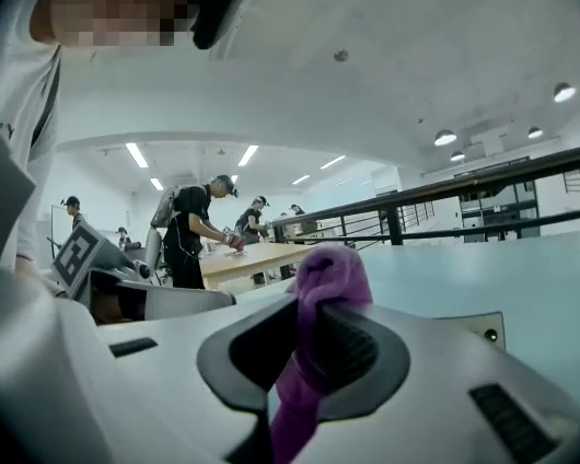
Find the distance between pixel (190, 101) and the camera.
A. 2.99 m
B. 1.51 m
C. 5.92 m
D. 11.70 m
B. 1.51 m

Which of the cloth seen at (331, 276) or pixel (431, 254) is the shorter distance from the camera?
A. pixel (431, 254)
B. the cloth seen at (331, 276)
B. the cloth seen at (331, 276)

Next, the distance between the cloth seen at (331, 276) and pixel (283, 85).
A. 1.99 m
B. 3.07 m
B. 3.07 m

